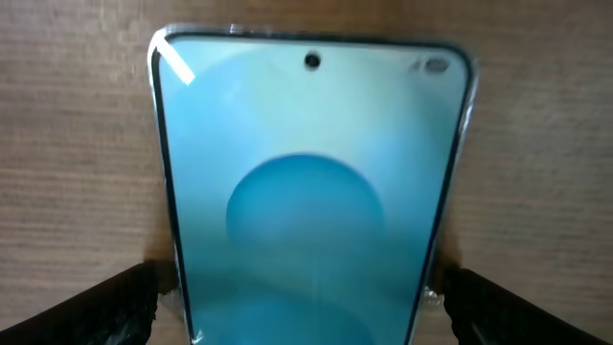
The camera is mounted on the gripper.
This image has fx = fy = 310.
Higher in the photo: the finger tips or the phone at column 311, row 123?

The phone at column 311, row 123.

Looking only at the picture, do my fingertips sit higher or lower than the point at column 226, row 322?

Higher.

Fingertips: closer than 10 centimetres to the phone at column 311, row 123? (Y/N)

Y.

